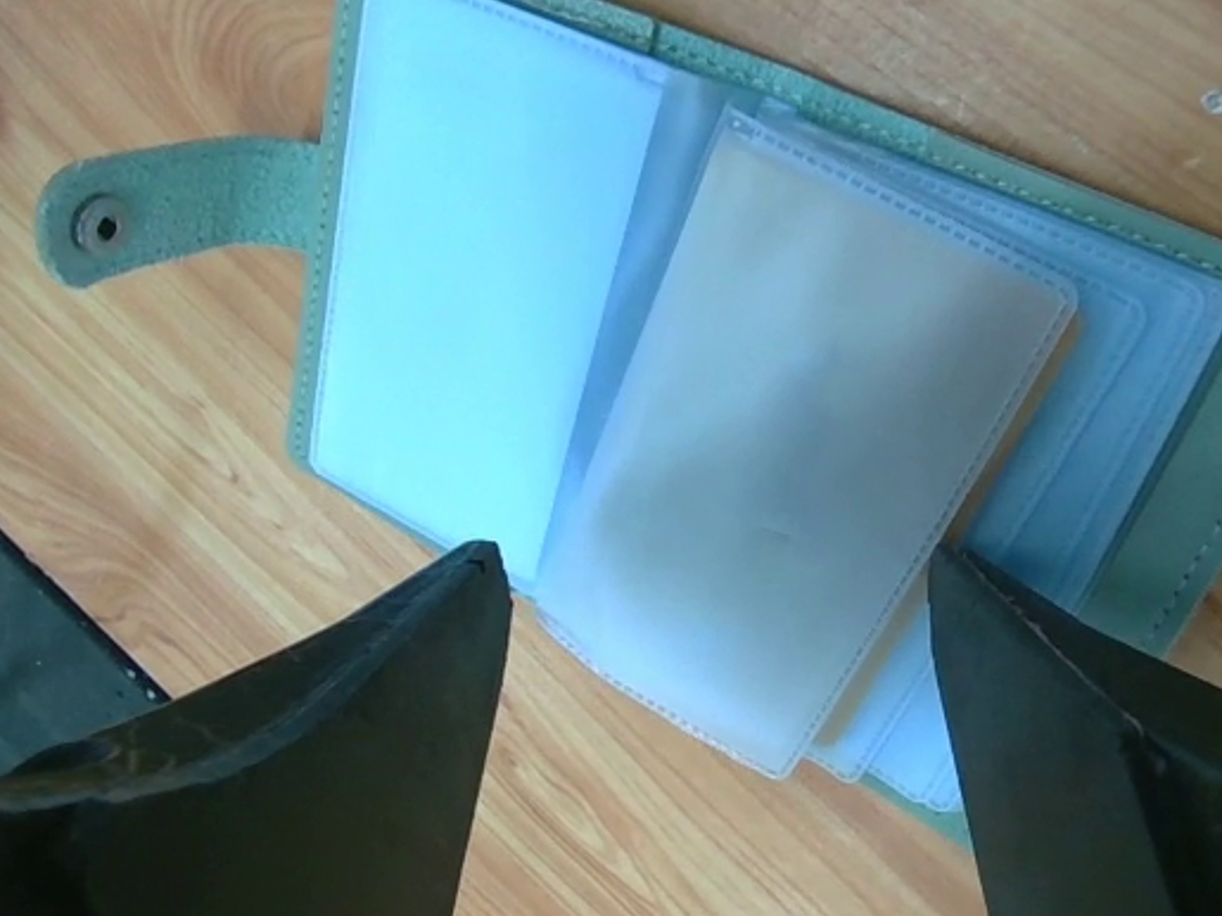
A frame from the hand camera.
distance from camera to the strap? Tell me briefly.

Estimated at 17.0 centimetres.

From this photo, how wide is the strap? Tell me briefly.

Looks like 1.9 centimetres.

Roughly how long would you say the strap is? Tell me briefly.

Somewhere around 4.5 centimetres.

